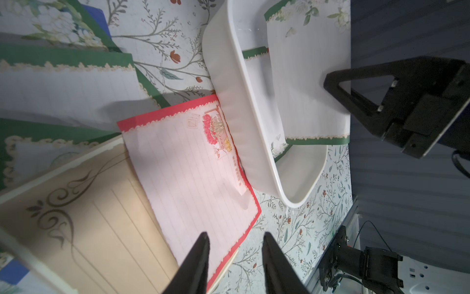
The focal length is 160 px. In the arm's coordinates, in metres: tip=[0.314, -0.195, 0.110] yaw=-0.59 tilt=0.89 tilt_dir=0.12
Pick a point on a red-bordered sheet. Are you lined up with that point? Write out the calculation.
Red-bordered sheet: pixel (196, 186)
Spot straight below the gripper: (178, 210)
Error right in the picture ≈ 0.019 m
Error up in the picture ≈ 0.018 m
Picture right, in the arm's axes = (cos(yaw), sin(yaw)) = (cos(-0.59), sin(-0.59)) = (0.831, -0.556)
Picture up, in the arm's axes = (-sin(yaw), cos(yaw)) = (0.556, 0.831)
Move = error right · picture right + error up · picture up = 0.019 · (0.831, -0.556) + 0.018 · (0.556, 0.831) = (0.026, 0.004) m
New position = tip + move = (0.314, -0.195) + (0.026, 0.004) = (0.340, -0.191) m
Length of the move = √(0.026² + 0.004²) = 0.026 m
Lined up (within 0.02 m)? 0.026 ≥ 0.02, so no
